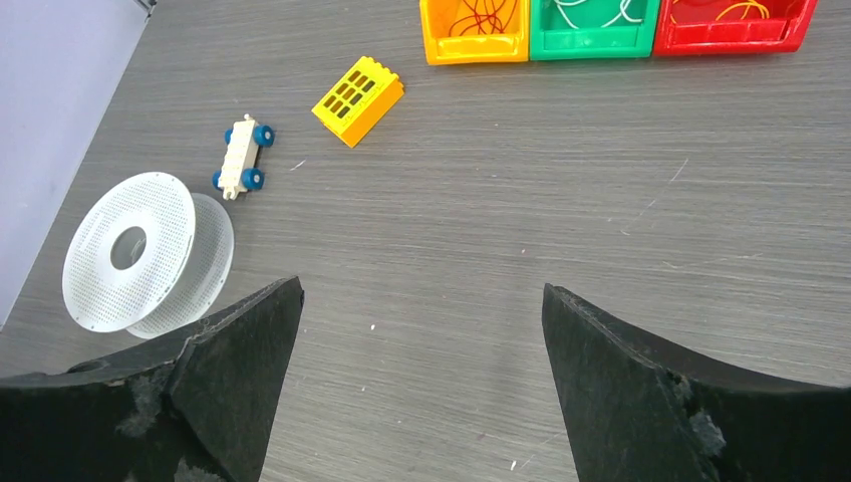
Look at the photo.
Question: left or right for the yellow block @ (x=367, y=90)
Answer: left

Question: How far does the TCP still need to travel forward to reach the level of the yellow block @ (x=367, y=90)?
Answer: 39.4cm

